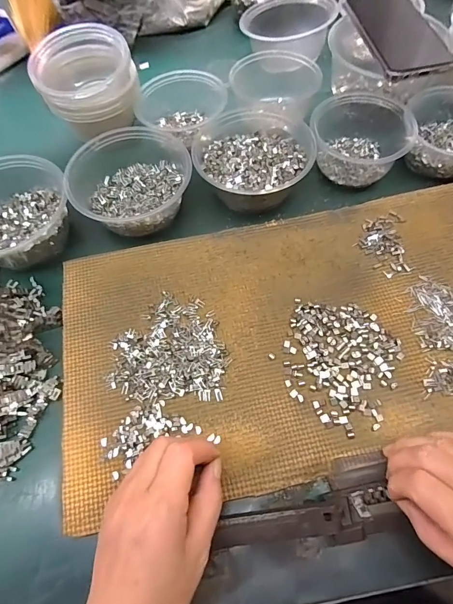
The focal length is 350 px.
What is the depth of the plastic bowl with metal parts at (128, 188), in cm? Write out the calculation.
Endpoints: (63, 180), (191, 180)
Physical size ≈ 14.8 cm
Size in the image = 191 - 63 = 128 px
Distance from the camera = focal length · physical size / size in the image = 350 · 14.8 / 128 = 40.5 cm
